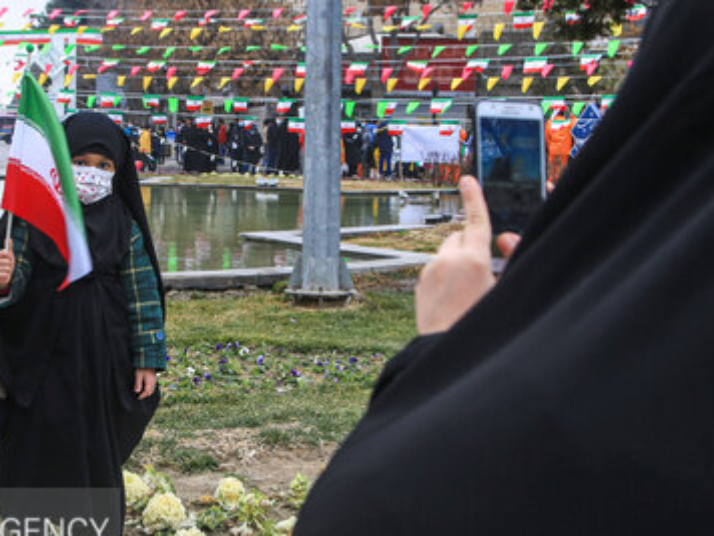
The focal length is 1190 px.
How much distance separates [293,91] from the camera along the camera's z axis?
33473 millimetres

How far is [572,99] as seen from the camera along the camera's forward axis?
2196 cm

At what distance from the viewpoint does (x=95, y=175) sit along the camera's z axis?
4.24 m

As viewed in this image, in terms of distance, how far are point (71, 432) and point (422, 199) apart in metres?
24.2

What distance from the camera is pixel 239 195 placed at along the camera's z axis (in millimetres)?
28685

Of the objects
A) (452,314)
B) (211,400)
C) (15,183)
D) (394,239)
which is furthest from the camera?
(394,239)

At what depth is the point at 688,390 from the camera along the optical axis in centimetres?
105

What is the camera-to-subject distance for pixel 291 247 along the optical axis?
15326mm

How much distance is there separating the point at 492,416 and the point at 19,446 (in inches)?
130

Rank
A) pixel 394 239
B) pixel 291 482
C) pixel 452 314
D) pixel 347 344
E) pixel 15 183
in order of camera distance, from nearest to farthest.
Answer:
1. pixel 452 314
2. pixel 15 183
3. pixel 291 482
4. pixel 347 344
5. pixel 394 239

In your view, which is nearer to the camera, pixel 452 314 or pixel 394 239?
pixel 452 314

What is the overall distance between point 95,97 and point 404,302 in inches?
746

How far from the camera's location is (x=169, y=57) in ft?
100

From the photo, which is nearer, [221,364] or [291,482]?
[291,482]

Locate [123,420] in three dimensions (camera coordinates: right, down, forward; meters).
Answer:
(-0.85, 0.55, 4.28)

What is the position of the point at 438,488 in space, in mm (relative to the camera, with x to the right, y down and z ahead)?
(73, 198, 1067)

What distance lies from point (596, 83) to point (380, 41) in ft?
33.5

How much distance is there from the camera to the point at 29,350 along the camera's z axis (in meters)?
4.02

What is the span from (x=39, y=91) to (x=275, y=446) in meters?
2.46

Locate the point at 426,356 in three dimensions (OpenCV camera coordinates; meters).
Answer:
(0.07, 0.09, 1.17)

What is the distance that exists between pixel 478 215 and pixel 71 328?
9.17ft

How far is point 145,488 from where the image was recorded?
4.86 meters
